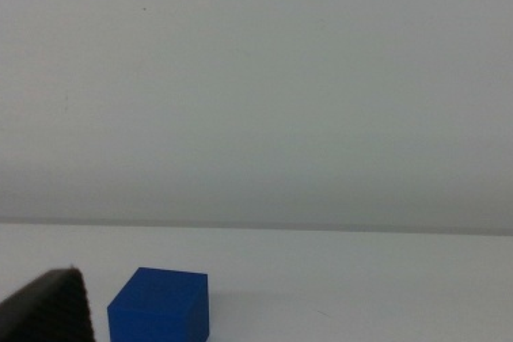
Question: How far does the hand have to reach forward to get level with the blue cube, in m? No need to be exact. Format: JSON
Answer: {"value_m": 0.24}

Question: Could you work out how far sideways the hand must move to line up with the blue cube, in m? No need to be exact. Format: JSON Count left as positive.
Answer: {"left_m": 0.10}

